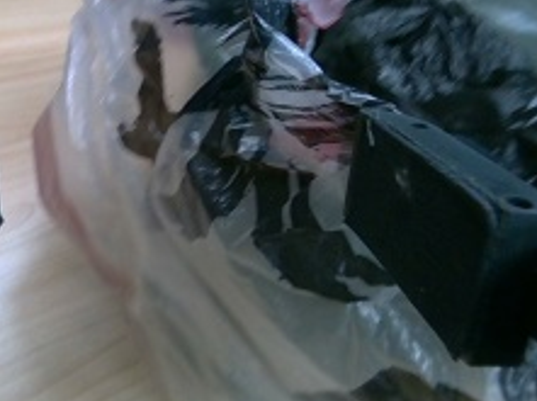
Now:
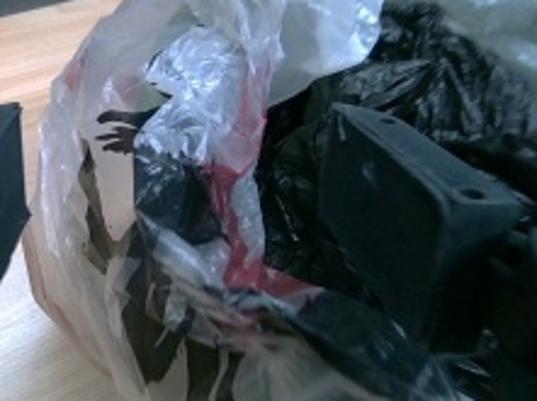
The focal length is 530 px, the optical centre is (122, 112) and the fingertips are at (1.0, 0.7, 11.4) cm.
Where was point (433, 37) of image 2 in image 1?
out of view
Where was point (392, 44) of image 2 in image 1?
out of view
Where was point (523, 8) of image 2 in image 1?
out of view
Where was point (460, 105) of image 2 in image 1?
[449, 54]
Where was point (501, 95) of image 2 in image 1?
[485, 48]
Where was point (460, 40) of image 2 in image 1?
[450, 1]
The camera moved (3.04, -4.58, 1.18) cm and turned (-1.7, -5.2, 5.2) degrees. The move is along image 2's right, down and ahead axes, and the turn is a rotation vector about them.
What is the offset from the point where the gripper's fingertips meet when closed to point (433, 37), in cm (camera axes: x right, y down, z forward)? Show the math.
Match in image 1: out of view, so can't triangulate
Depth ≈ 23.0 cm
Right of the camera ≈ 13.7 cm
Down from the camera ≈ -3.3 cm
Offset = (right, down, depth) - fingertips = (13.7, -3.3, 23.0) - (1.0, 0.7, 11.4) = (12.7, -4.0, 11.6) cm
Between the fingers? no
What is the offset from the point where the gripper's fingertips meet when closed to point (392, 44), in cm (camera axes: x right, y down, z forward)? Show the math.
Match in image 1: out of view, so can't triangulate
Depth ≈ 23.2 cm
Right of the camera = (x - centre x) * depth / focal length = (392 - 122) * 23.2 / 530 = 11.8 cm
Down from the camera = (y - centre y) * depth / focal length = (44 - 112) * 23.2 / 530 = -3.0 cm
Offset = (right, down, depth) - fingertips = (11.8, -3.0, 23.2) - (1.0, 0.7, 11.4) = (10.8, -3.7, 11.8) cm
Between the fingers? no
